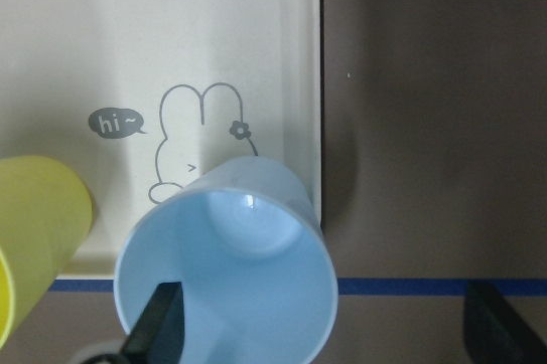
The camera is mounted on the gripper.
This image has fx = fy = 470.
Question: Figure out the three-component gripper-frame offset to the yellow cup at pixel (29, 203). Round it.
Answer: Approximately 12 centimetres to the left, 2 centimetres up and 3 centimetres forward.

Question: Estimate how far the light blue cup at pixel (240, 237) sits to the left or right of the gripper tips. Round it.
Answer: 4 centimetres to the left, more or less.

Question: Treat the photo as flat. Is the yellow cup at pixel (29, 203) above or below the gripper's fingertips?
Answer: In the photo, the yellow cup at pixel (29, 203) is above the gripper's fingertips.

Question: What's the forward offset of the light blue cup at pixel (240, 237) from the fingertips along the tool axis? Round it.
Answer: The light blue cup at pixel (240, 237): 8 centimetres.

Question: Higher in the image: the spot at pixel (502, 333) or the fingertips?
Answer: In the image, the fingertips appear higher than the spot at pixel (502, 333).

